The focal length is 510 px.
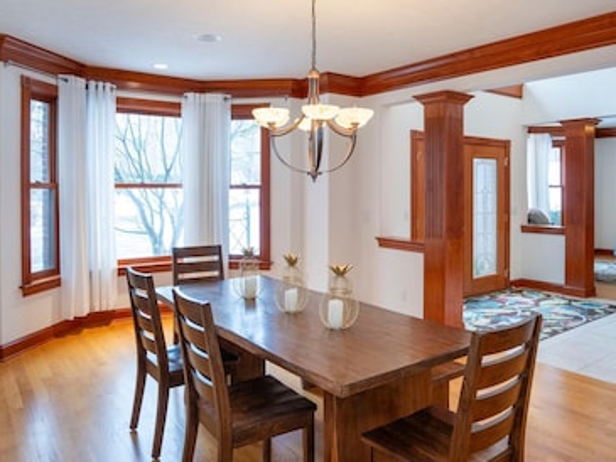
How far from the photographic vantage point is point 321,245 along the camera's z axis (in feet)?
17.3

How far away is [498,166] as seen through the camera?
6694 millimetres

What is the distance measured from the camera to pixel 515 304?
6095 millimetres

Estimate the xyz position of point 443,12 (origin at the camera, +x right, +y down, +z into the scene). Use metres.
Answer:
(0.88, -1.42, 3.17)

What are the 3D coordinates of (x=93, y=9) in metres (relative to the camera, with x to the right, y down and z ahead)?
(-1.36, -1.42, 3.23)

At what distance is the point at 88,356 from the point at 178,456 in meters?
1.86

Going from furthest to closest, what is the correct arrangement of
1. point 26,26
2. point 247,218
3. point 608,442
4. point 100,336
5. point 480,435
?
point 247,218, point 100,336, point 26,26, point 608,442, point 480,435

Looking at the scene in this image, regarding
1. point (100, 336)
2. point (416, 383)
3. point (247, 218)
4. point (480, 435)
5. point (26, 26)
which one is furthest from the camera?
point (247, 218)

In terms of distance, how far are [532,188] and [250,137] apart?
184 inches

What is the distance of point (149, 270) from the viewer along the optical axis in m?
5.35

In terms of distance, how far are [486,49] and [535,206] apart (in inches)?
182

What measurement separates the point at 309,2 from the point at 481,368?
2.34 m

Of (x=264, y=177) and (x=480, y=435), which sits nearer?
(x=480, y=435)

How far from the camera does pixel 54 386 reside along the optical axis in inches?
147

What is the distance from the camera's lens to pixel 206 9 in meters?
3.18

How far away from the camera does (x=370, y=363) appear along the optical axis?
2.04 m

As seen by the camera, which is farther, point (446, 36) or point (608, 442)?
point (446, 36)

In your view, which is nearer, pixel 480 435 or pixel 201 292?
pixel 480 435

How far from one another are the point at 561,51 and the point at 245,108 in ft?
10.4

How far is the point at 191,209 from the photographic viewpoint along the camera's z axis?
209 inches

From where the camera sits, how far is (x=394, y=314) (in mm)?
2792

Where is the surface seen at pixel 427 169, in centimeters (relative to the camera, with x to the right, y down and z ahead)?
(112, -58, 469)

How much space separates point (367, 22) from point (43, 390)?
334 centimetres
